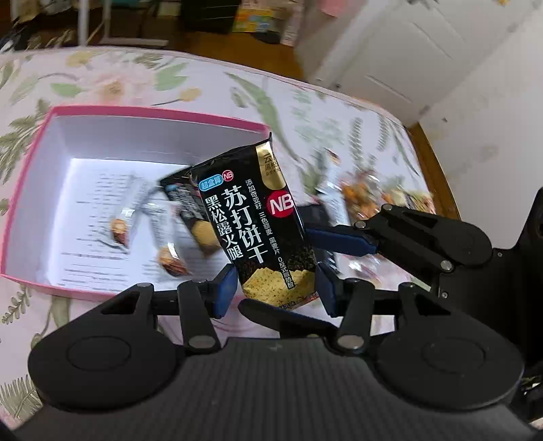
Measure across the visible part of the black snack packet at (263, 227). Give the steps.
Actual size ≈ 5.3 cm
Opposite edges: (221, 245), (298, 214)
Size in pixels = √((298 − 221)² + (245 − 214)²) = 83 px
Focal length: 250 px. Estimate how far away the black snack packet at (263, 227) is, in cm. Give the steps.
Distance from the camera = focal length × actual size ÷ size in pixels = 250 × 5.3 ÷ 83 = 16.0 cm
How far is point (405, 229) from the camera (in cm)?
16.4
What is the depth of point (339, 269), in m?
0.390
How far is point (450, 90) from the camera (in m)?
1.395
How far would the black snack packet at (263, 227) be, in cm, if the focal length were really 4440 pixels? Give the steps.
Distance from the camera = focal length × actual size ÷ size in pixels = 4440 × 5.3 ÷ 83 = 283.5 cm
